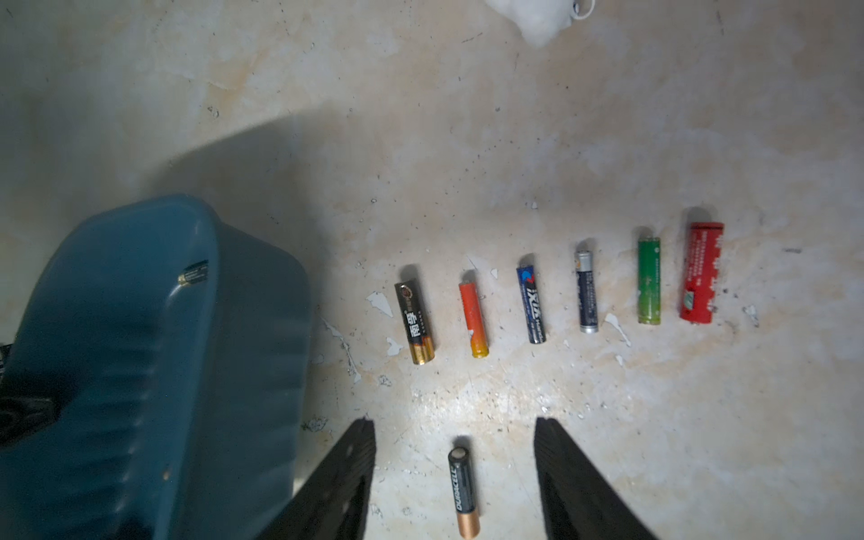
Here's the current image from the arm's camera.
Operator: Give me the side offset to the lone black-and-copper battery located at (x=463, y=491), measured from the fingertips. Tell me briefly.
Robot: It's 0.4 in right.
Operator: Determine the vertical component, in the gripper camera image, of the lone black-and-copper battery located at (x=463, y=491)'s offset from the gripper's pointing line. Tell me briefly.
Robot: Nudge it 4.4 in down.
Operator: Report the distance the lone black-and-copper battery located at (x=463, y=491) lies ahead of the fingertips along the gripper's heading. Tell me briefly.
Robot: 1.9 in along the approach axis.
